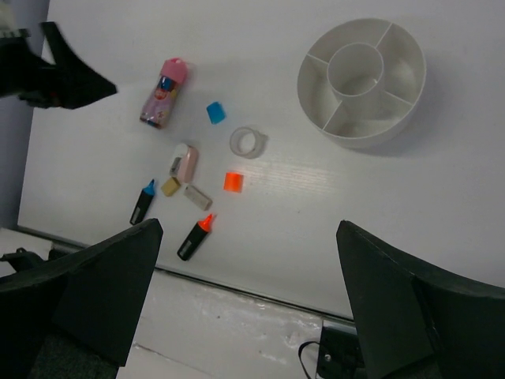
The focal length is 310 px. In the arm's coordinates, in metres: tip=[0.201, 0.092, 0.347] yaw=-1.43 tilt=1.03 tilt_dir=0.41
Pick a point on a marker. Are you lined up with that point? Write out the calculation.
Marker: at (200, 230)
Going straight down, the gripper lands at: (348, 221)
Offset right in the picture ≈ -0.244 m
Offset up in the picture ≈ -0.017 m
Picture right, in the arm's axes = (cos(yaw), sin(yaw)) = (cos(-1.43), sin(-1.43)) = (0.140, -0.990)
Picture up, in the arm's axes = (-sin(yaw), cos(yaw)) = (0.990, 0.140)
Move = offset right × picture right + offset up × picture up = -0.244 × (0.140, -0.990) + (-0.017) × (0.990, 0.140) = (-0.051, 0.239) m
New position = tip + move = (0.201, 0.092) + (-0.051, 0.239) = (0.150, 0.331) m
Distance to move = √((-0.051)² + 0.239²) = 0.244 m
Lined up (within 0.02 m)? 0.244 ≥ 0.02, so no
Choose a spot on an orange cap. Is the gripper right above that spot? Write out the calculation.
Orange cap: at (233, 179)
Going straight down, the gripper lands at: (348, 221)
Offset right in the picture ≈ -0.183 m
Offset up in the picture ≈ 0.069 m
Picture right, in the arm's axes = (cos(yaw), sin(yaw)) = (cos(-1.43), sin(-1.43)) = (0.140, -0.990)
Picture up, in the arm's axes = (-sin(yaw), cos(yaw)) = (0.990, 0.140)
Move = offset right × picture right + offset up × picture up = -0.183 × (0.140, -0.990) + 0.069 × (0.990, 0.140) = (0.043, 0.191) m
New position = tip + move = (0.201, 0.092) + (0.043, 0.191) = (0.244, 0.283) m
Distance to move = √(0.043² + 0.191²) = 0.196 m
Lined up (within 0.02 m)? 0.196 ≥ 0.02, so no
